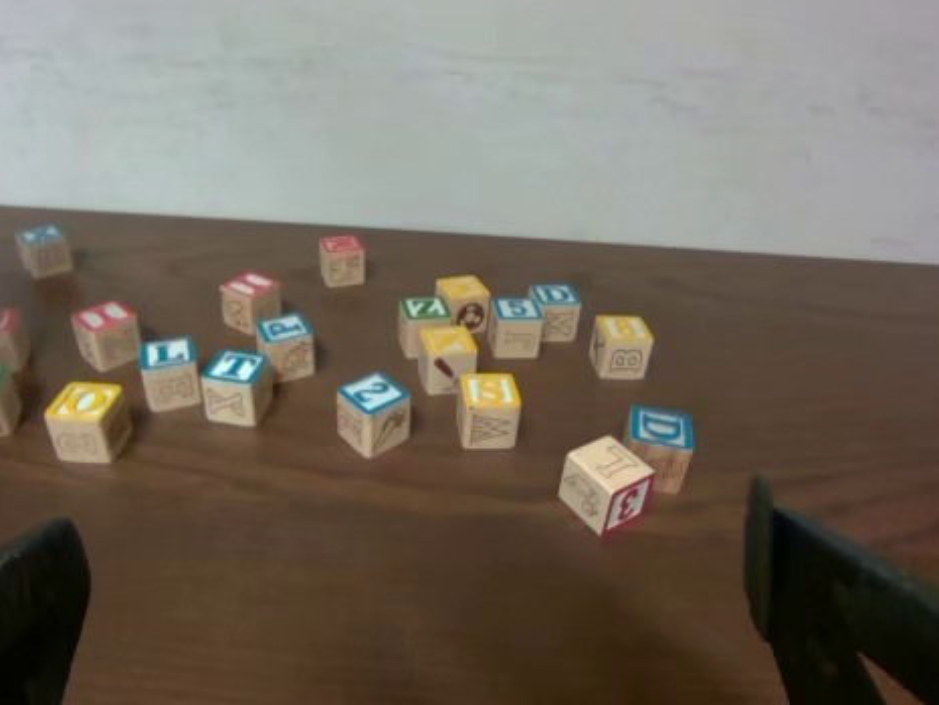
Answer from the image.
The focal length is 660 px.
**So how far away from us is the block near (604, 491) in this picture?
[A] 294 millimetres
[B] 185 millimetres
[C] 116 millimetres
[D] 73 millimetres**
A

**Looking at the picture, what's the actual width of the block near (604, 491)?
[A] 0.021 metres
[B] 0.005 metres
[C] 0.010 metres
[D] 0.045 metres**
D

